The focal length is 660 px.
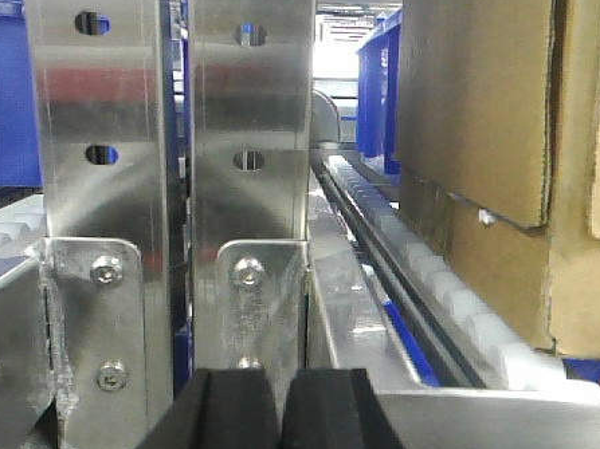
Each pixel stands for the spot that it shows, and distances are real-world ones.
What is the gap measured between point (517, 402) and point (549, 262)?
12.8 centimetres

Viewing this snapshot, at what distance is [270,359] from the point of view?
28.7cm

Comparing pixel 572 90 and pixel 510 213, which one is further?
pixel 510 213

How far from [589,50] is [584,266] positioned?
0.277ft

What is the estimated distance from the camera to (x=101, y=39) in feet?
0.79

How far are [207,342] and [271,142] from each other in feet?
0.30

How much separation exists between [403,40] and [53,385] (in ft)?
1.49

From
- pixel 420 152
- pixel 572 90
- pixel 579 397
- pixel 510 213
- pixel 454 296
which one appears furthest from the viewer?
pixel 420 152

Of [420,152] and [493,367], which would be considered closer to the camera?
[493,367]

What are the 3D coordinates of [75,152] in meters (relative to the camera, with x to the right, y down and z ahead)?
(-0.087, -0.028, 0.254)

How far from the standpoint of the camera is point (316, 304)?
23.7 cm

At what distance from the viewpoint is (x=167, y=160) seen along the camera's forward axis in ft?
0.83

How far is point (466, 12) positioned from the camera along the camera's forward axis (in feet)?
1.23

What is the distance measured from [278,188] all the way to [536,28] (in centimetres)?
12.3

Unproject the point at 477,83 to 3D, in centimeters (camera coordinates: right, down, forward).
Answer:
(9.3, -7.4, 35.5)

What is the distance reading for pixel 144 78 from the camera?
0.804ft

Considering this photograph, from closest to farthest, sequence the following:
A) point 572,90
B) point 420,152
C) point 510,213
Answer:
point 572,90
point 510,213
point 420,152

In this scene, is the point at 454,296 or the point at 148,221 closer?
the point at 148,221

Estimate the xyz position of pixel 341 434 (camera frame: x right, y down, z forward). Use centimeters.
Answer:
(0.5, 2.7, 8.7)

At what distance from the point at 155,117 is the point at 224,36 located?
0.04m

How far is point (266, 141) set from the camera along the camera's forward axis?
0.26 meters

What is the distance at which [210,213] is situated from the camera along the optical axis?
0.875ft

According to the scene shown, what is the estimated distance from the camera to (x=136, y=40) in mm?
241
